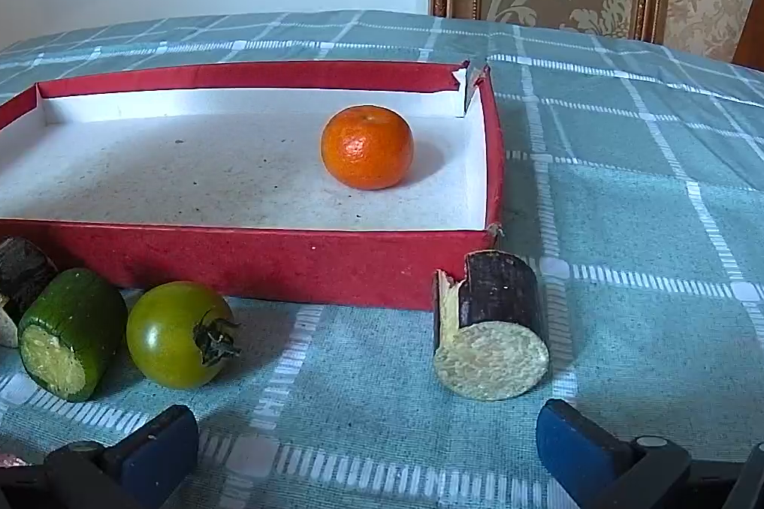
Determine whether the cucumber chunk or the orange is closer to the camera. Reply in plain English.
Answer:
Of the cucumber chunk and the orange, the shallower in depth is the cucumber chunk.
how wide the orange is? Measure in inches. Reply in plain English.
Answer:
A grasp on the orange requires a jaw opening of about 1.8 inches.
